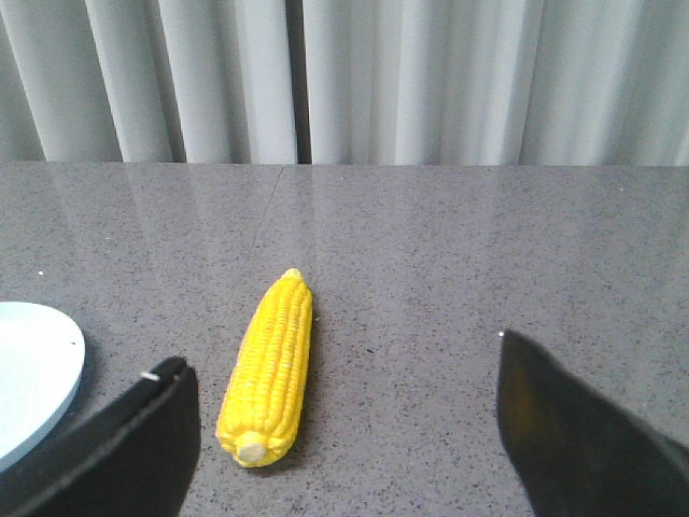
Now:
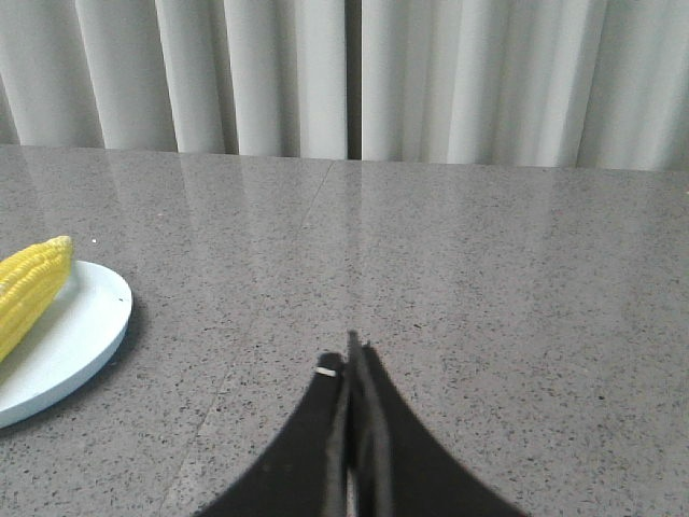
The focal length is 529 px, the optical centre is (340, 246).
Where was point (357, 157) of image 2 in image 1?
[308, 161]
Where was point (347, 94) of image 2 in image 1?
[293, 99]
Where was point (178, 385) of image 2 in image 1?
hidden
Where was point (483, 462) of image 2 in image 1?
[433, 492]
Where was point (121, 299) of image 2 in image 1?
[73, 343]
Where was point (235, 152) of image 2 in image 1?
[182, 160]
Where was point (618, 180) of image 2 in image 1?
[557, 178]
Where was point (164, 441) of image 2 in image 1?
hidden
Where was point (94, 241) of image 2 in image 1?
[41, 274]
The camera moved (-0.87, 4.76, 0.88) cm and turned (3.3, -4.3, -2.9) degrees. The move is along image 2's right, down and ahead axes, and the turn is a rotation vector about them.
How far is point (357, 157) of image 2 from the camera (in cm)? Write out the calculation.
Same point in image 1: (308, 161)
Lens distortion: small
Corrected for the turn = (308, 161) rotated by (-3.3, 4.3, 2.9) degrees = (351, 192)
Shift in y = 192 - 157 = 35 px
Pixels from centre = 192 - 246 = -54 px
Depth = (focal length × move down - pixels from centre × move ahead) / shift = (529 × 4.76 - (-54) × 0.88) / 35 = (2518.04 - (-47.52)) / 35 = 2565.56 / 35 = 73.3 cm
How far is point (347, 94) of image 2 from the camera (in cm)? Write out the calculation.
Same point in image 1: (293, 99)
Lens distortion: small
Corrected for the turn = (293, 99) rotated by (-3.3, 4.3, 2.9) degrees = (340, 131)
Shift in y = 131 - 94 = 37 px
Pixels from centre = 131 - 246 = -115 px
Depth = (focal length × move down - pixels from centre × move ahead) / shift = (529 × 4.76 - (-115) × 0.88) / 37 = (2518.04 - (-101.2)) / 37 = 2619.24 / 37 = 70.8 cm
